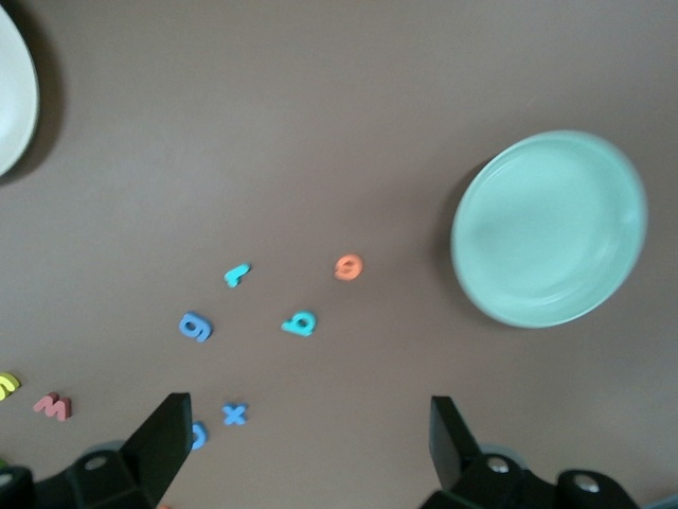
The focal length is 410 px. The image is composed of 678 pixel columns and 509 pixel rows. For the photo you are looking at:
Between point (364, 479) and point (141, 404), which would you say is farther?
point (364, 479)

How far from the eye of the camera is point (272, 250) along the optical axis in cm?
43.2

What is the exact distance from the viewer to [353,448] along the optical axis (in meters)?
0.490

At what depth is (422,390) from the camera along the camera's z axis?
47.6 centimetres

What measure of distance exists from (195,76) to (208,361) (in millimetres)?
297

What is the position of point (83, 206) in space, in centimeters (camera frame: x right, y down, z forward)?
(-26.4, -5.1, 41.5)

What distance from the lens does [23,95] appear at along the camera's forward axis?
1.245 ft

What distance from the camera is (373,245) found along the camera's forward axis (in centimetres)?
43.5

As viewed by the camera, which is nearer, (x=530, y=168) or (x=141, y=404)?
(x=530, y=168)

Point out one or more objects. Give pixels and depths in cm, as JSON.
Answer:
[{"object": "green plate", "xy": [550, 227], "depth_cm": 43.2}]

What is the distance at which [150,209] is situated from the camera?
418 millimetres

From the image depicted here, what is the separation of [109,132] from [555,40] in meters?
0.445

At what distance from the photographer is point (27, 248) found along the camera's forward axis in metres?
0.422

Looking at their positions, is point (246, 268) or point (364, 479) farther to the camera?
point (364, 479)

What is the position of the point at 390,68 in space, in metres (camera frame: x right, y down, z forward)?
(0.047, -0.182, 0.395)

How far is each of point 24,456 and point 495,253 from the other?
586 mm

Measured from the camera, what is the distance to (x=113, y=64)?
1.268 ft

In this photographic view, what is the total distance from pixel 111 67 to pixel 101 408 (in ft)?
1.209
